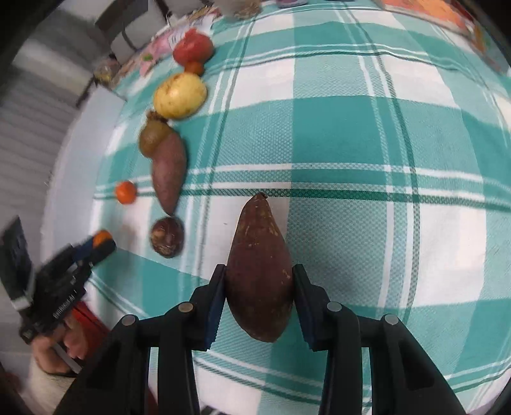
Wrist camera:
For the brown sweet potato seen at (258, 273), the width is 1.4 in.
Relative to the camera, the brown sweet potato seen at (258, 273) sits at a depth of 3.7 in.
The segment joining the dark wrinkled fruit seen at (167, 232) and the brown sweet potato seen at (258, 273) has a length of 4.4 in.
